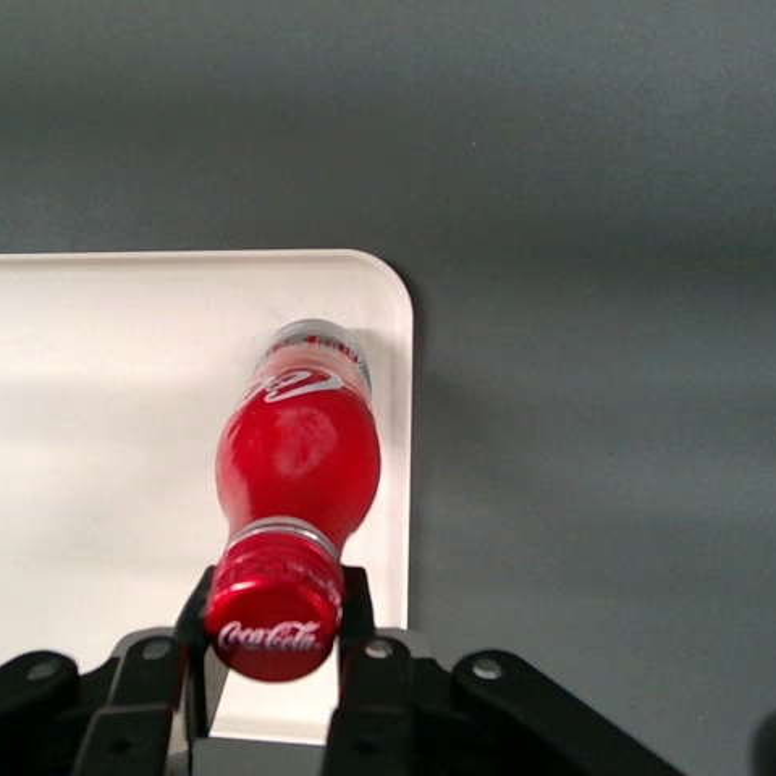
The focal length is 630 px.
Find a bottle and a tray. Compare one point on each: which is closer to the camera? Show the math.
Bottle: pixel (298, 448), depth ≈ 15.7 cm
Tray: pixel (7, 419), depth ≈ 34.5 cm
Depths: 15.7 < 34.5
Answer: bottle
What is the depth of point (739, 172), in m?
0.295
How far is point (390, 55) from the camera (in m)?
0.305
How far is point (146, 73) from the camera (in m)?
0.317
